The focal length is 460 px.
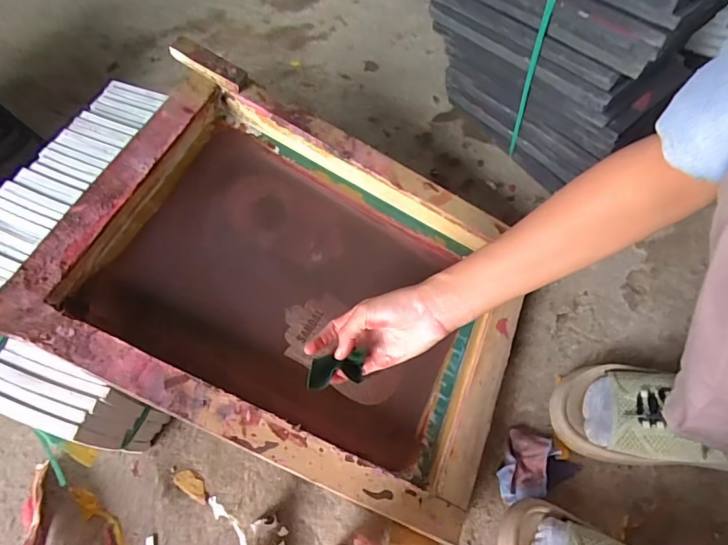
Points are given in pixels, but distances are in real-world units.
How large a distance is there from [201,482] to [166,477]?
42 millimetres

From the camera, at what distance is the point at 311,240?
1.839 feet

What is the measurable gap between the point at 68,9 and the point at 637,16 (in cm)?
114.8

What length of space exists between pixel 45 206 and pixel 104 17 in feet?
2.462

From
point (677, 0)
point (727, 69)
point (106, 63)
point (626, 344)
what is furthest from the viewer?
point (106, 63)

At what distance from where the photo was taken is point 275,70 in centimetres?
87.3

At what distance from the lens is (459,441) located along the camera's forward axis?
1.539 feet

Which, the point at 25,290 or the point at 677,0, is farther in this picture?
the point at 677,0

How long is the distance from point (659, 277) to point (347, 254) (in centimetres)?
41.4

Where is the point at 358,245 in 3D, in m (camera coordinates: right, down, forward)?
(-0.007, -0.033, 0.574)

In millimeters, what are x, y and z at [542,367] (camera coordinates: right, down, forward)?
(216, 116, 558)

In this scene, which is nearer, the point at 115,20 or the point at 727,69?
the point at 727,69

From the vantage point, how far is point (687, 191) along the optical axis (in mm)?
328

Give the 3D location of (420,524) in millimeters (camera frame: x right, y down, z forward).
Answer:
(53, 238, 425)

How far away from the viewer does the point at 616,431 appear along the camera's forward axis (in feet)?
1.515

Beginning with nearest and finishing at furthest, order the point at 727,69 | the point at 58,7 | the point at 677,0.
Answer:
the point at 727,69 → the point at 677,0 → the point at 58,7

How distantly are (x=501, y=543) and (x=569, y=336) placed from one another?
0.861ft

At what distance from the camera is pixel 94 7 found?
104.0 cm

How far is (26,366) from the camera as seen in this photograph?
17.14 inches

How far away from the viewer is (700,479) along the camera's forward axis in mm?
479

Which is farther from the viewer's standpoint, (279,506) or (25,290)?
(279,506)

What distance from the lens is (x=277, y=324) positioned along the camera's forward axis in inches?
19.81

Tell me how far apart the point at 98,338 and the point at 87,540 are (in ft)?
0.835
